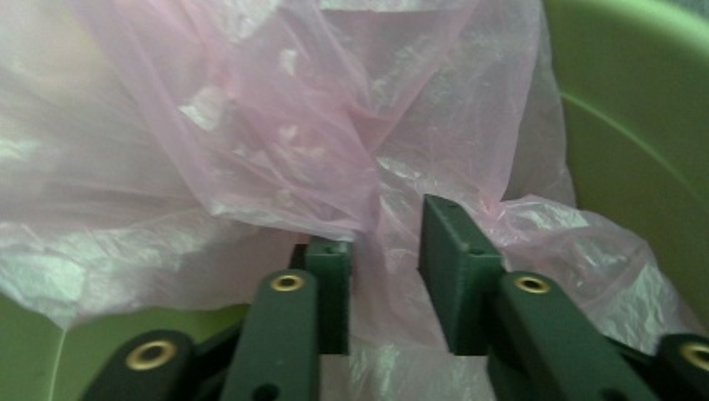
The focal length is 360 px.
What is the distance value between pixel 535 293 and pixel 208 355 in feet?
0.200

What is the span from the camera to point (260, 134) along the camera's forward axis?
0.117m

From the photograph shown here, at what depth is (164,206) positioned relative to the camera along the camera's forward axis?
0.410 ft

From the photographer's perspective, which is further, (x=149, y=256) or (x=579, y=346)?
(x=149, y=256)

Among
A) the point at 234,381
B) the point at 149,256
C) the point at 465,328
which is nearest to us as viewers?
the point at 234,381

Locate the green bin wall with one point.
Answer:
[644, 126]

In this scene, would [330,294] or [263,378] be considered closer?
[263,378]

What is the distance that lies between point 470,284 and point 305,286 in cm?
3.5

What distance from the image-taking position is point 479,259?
7.6 centimetres

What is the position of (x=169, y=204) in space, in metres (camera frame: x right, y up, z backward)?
(-0.064, -0.001, -0.125)

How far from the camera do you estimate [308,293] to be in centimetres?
6.7

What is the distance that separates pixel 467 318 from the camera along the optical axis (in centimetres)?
7.9

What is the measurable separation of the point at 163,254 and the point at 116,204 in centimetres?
2.3

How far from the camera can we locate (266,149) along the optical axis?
4.61 inches

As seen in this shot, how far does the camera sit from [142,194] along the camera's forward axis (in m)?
0.124

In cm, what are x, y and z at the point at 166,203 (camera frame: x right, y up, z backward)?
(-6.5, -0.1, -12.5)

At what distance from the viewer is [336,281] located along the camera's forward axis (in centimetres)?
8.2

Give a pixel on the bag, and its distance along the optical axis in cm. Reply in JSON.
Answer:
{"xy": [276, 151], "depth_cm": 11.6}
